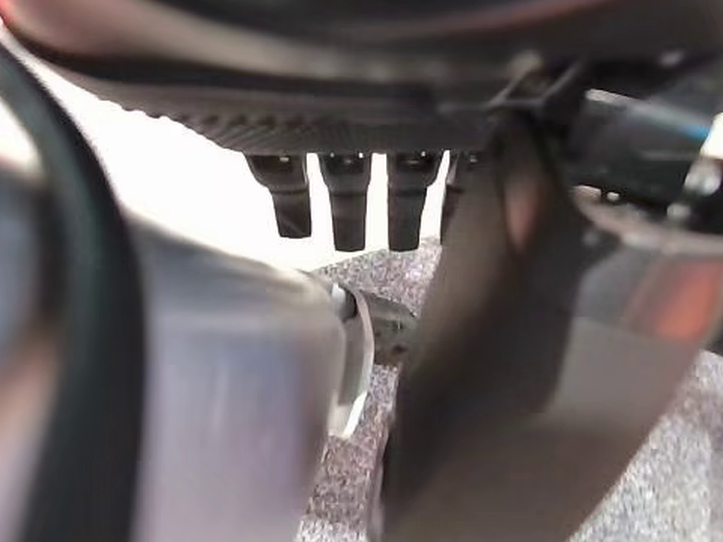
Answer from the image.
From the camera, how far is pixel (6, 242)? 6.9 centimetres
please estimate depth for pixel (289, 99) 6.2 centimetres
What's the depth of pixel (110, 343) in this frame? 7.9 centimetres
